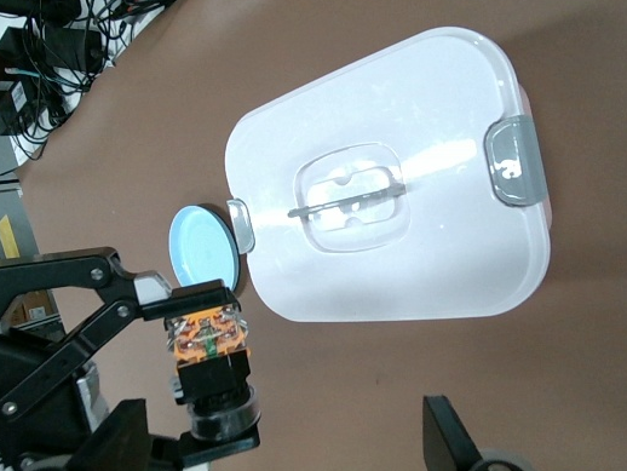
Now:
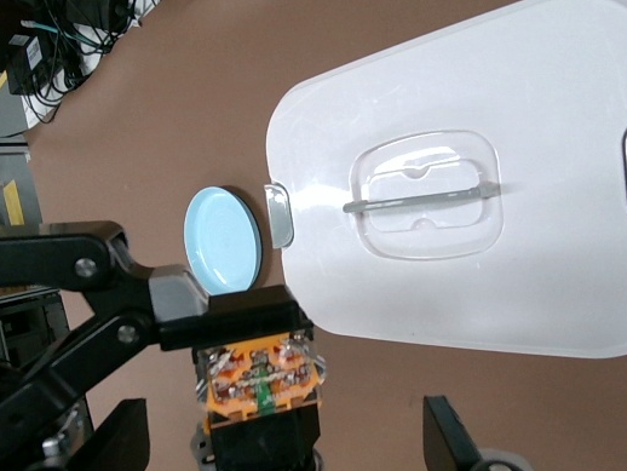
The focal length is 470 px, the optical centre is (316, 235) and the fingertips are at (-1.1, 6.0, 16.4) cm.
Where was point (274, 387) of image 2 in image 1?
[215, 341]
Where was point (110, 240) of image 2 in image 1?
[110, 257]
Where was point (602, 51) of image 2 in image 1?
[460, 77]
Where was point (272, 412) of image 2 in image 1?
[215, 356]
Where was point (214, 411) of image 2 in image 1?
[179, 358]
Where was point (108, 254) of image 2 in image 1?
[109, 266]
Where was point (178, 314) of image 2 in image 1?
[153, 299]
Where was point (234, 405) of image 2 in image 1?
[191, 353]
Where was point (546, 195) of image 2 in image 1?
[437, 190]
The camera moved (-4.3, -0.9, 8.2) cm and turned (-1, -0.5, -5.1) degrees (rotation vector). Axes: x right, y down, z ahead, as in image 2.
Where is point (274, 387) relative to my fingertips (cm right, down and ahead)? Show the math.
Match in image 1: (215, 341)
Lens distortion: small
With the camera's turn undone = (215, 341) rotated by (1, 0.5, 5.1) degrees = (211, 323)
Parallax in y = 323 - 387 = -64 px
Pixels from centre = 323 - 235 = 88 px
Depth = (focal length · move down - pixels from centre · move ahead) / parallax = (470 · (-0.9) - 88 · 8.2) / (-64) = (-423 - 721.6) / (-64) = -1144.6 / (-64) = 17.9 cm
Right of the camera = (x - centre x) · depth / focal length = (274 - 316) · 17.9 / 470 = -1.6 cm
Down from the camera = (y - centre y) · depth / focal length = (387 - 235) · 17.9 / 470 = 5.8 cm
From the fingertips = (right, down, depth) - fingertips = (-1.6, 5.8, 17.9) - (-1.1, 6.0, 16.4) = (-0.5, -0.2, 1.5) cm
Between the fingers? maybe
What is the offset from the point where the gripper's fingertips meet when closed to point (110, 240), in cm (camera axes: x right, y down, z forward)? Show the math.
Match in image 1: (110, 257)
Lens distortion: small
With the camera's turn undone = (110, 257) rotated by (1, 0.5, 5.1) degrees = (114, 231)
Parallax in y = 231 - 240 = -9 px, too small to triangulate
Depth ≈ 17.2 cm
Right of the camera = (x - centre x) · depth / focal length = (110 - 316) · 17.2 / 470 = -7.5 cm
Down from the camera = (y - centre y) · depth / focal length = (240 - 235) · 17.2 / 470 = 0.2 cm
From the fingertips = (right, down, depth) - fingertips = (-7.5, 0.2, 17.2) - (-1.1, 6.0, 16.4) = (-6.4, -5.8, 0.8) cm
Between the fingers? no
